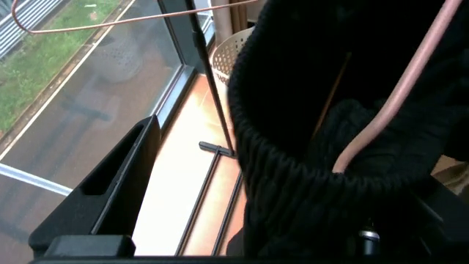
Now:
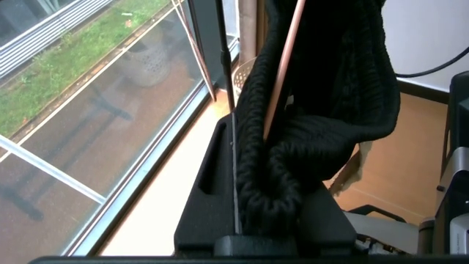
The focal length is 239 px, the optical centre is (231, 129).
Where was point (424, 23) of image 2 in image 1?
out of view
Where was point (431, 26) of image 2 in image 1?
out of view
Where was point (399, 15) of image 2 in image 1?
out of view
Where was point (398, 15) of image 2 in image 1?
out of view
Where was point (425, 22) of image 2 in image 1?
out of view
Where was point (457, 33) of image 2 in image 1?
out of view
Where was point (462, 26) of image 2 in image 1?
out of view
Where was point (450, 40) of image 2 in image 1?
out of view
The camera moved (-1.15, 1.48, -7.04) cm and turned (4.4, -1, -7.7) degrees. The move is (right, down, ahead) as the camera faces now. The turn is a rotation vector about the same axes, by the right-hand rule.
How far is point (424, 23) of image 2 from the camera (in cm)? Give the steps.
Match in image 1: out of view, so can't triangulate
Depth: about 124.0 cm
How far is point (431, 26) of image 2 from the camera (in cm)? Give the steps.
Match in image 1: out of view, so can't triangulate
Depth: about 123.6 cm
